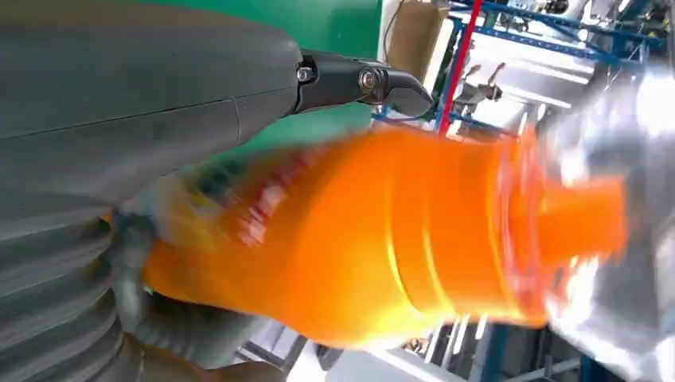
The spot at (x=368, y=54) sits 85 centimeters from the camera.
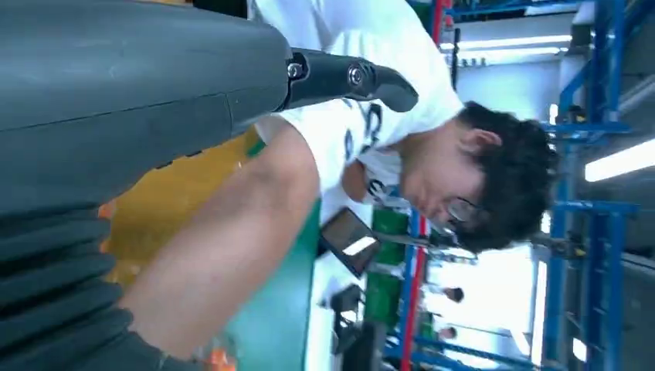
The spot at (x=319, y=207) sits 76 centimeters from the camera.
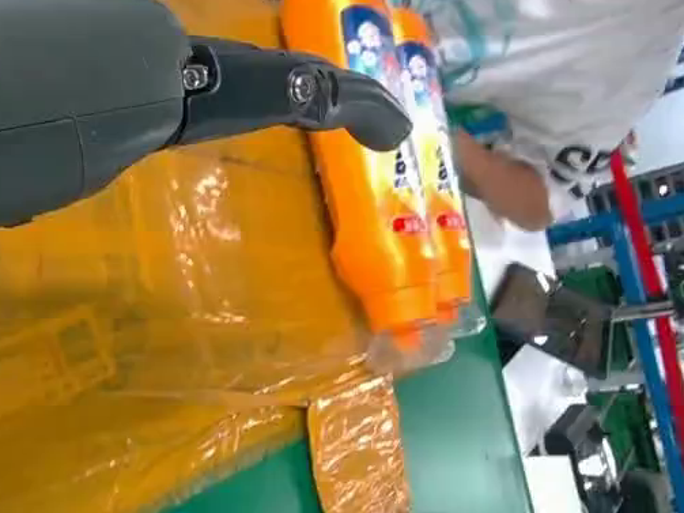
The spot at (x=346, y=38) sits 41 centimeters from the camera.
